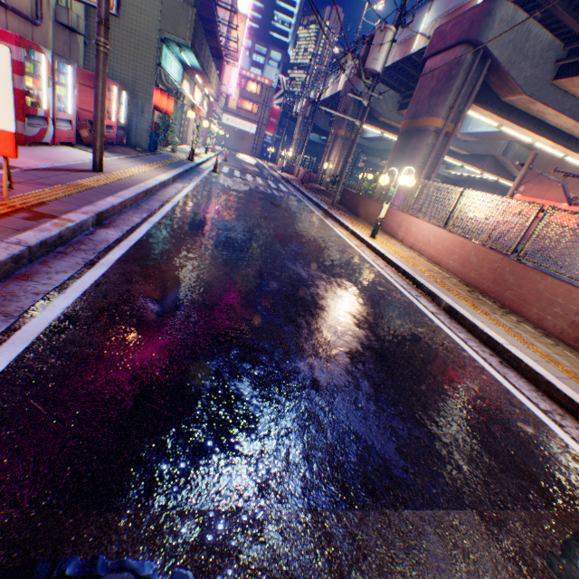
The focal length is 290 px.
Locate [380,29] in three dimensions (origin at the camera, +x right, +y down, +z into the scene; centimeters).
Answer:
(388, -1110, 1236)

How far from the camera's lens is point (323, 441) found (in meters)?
2.13

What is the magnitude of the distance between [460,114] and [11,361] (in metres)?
16.7

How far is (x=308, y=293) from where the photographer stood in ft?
14.8

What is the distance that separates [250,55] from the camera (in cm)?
7088

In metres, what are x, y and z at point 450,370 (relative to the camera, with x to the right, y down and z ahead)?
(2.05, 1.03, 3.68)

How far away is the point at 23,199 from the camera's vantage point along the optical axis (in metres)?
3.86

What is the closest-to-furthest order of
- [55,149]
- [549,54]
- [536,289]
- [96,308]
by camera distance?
[96,308] → [536,289] → [55,149] → [549,54]

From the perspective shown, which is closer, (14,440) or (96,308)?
(14,440)

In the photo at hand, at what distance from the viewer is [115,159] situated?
8570mm

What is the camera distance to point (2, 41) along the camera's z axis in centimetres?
575

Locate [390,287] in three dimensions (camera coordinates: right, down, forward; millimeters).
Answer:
(2146, -48, 6160)

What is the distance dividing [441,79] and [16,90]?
606 inches

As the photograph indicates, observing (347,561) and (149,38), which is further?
(149,38)

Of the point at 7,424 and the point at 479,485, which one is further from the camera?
the point at 479,485

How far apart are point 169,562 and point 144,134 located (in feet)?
48.2

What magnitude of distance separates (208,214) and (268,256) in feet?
7.91

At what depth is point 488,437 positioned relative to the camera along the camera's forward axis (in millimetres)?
2734

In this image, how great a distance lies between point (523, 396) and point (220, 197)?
8.86m

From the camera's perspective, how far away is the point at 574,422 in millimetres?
3430

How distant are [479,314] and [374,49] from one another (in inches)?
517

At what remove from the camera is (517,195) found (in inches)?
1052

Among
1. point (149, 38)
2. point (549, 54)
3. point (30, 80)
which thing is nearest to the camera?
point (30, 80)
